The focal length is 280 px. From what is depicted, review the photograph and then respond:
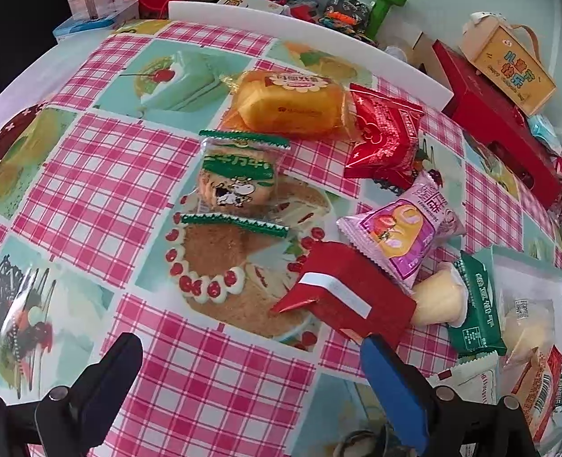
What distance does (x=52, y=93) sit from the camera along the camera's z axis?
19.3 cm

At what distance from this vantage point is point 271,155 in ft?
0.60

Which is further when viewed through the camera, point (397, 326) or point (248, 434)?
point (397, 326)

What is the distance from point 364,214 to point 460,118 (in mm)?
343

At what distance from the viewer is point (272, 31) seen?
0.953 ft

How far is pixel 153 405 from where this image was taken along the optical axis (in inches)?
4.65

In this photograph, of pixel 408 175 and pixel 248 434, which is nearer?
pixel 248 434

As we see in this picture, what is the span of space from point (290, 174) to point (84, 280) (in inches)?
6.39

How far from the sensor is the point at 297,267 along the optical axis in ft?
0.57

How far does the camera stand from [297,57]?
25.8cm

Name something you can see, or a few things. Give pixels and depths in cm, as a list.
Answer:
- checked tablecloth (108,175): 17.1 cm
- pink packet (402,229): 16.7 cm
- orange cake packet (290,105): 18.2 cm
- green-edged biscuit packet (237,180): 16.7 cm
- red packet (385,136): 19.4 cm
- red carton (353,296): 14.7 cm

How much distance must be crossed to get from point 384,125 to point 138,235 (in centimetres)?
19.2

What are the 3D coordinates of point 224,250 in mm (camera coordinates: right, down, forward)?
(-35, 13, 168)

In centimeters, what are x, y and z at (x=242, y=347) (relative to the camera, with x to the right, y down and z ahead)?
(-2.1, 6.8, 14.5)

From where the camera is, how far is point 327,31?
28.0cm

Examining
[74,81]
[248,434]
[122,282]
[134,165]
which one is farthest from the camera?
[74,81]

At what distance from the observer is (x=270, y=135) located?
0.20m

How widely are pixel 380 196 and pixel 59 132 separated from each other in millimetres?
288
